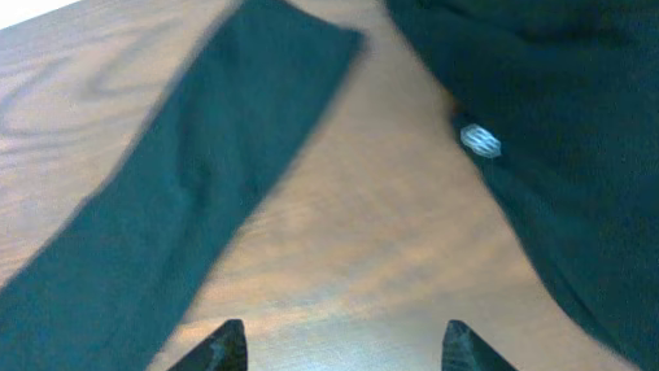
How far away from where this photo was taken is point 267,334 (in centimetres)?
30.7

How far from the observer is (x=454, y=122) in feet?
1.01

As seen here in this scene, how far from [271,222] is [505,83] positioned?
19.6 cm

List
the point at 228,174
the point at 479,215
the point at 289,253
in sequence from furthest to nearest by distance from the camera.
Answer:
the point at 228,174 > the point at 289,253 > the point at 479,215

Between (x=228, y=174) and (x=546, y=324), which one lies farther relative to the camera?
(x=228, y=174)

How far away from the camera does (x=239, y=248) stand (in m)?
0.33

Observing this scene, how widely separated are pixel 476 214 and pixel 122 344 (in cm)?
28.8

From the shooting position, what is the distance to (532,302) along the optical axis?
0.886 ft

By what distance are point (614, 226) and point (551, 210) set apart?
0.04 m

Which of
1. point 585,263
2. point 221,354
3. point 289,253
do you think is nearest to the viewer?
point 221,354

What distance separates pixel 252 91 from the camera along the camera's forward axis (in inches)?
13.95

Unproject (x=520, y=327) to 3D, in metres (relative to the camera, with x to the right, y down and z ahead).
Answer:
(0.126, 0.093, 0.268)

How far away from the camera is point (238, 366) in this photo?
0.285ft

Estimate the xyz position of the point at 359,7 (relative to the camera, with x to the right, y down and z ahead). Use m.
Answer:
(0.025, -0.146, 0.349)

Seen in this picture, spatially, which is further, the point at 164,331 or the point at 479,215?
the point at 164,331

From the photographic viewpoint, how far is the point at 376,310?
29.2cm

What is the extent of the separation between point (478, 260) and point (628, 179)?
0.10m

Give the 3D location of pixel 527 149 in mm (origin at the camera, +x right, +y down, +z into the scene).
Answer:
(131, -24, 274)

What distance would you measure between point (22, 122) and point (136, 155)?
134 millimetres

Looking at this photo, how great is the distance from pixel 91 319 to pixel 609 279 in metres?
0.38

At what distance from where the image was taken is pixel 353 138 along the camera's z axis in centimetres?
32.5

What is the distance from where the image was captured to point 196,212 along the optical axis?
341 mm

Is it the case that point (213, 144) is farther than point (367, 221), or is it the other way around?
point (213, 144)
